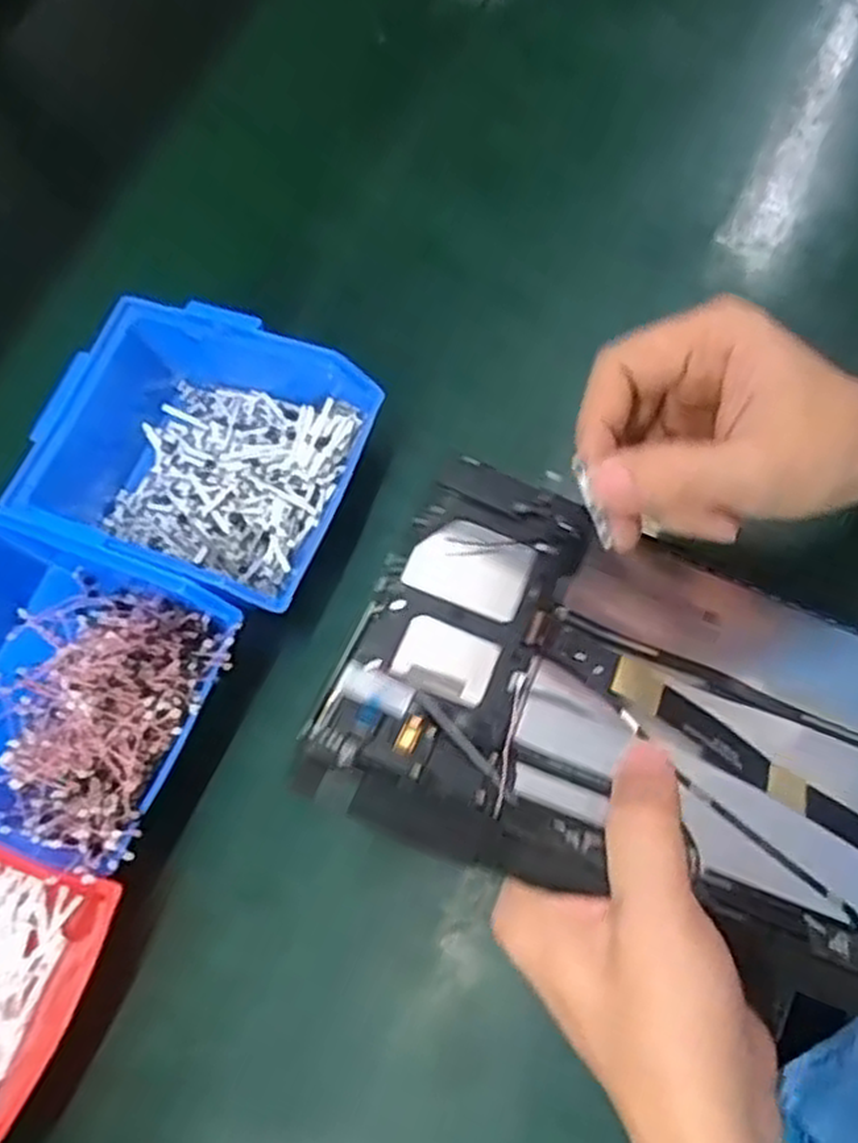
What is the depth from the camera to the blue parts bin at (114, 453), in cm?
43.0
